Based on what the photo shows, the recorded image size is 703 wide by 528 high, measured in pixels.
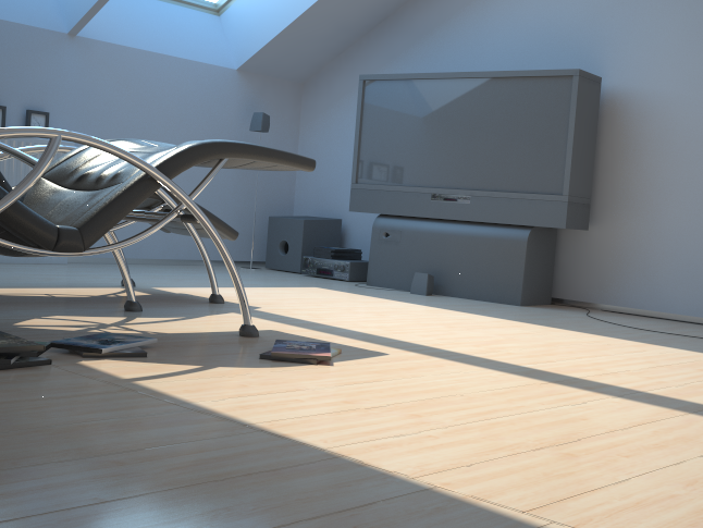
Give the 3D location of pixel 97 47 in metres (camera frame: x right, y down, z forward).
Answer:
(-1.70, -1.45, 6.62)

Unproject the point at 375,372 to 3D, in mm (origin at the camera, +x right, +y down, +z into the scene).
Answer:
(77, 337, 2988)

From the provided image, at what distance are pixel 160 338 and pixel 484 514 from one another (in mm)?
2017

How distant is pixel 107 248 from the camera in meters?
3.24

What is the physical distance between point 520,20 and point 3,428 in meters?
5.19

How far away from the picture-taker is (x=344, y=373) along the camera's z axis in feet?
9.61

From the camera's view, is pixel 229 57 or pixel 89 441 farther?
pixel 229 57

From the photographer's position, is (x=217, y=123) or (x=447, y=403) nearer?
(x=447, y=403)

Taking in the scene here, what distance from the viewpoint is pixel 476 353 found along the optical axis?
3.59 meters

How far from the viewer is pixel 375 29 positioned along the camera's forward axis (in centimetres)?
737

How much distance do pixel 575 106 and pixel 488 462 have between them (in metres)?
4.07

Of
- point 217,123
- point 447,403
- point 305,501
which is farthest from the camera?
point 217,123

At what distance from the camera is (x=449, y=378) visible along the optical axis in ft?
9.77

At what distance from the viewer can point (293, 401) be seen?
2.46 metres

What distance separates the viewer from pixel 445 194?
625 centimetres

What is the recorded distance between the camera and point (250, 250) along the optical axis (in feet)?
25.3

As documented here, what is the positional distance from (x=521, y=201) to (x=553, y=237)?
0.38 metres

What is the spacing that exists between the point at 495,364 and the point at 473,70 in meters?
3.78

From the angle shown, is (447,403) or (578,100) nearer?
(447,403)

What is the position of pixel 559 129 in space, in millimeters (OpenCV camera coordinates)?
(1254, -812, 5735)

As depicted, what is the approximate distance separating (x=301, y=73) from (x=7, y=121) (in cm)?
242

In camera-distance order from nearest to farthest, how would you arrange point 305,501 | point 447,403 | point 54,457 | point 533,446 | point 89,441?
point 305,501, point 54,457, point 89,441, point 533,446, point 447,403

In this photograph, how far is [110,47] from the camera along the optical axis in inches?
263
